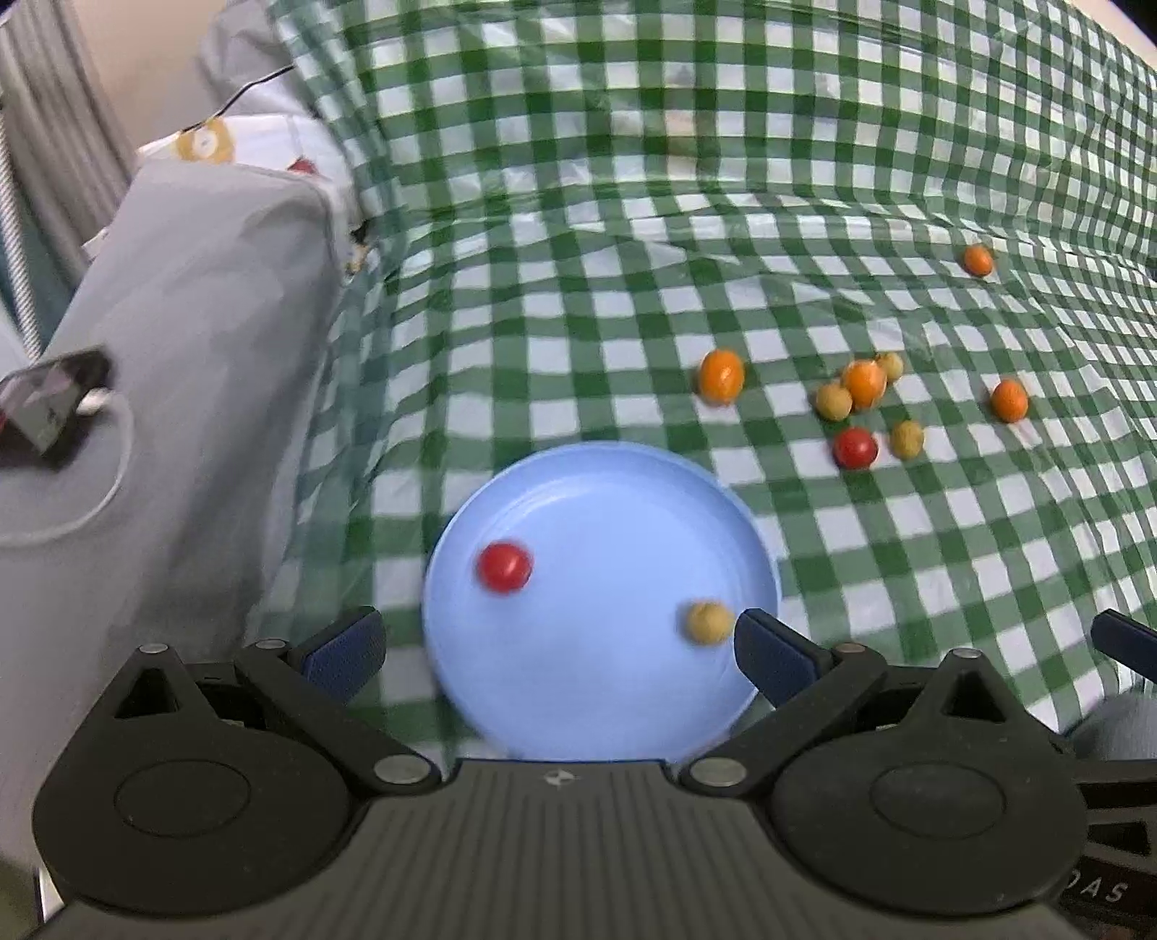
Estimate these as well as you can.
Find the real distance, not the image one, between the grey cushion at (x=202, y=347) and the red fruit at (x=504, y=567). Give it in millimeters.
235 millimeters.
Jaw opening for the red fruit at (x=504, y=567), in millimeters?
33 millimeters.
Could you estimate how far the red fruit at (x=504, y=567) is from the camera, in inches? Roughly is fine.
12 inches.
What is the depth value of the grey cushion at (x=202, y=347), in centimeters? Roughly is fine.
28 centimeters.
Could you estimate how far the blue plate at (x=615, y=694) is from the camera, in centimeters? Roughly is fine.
27 centimeters.
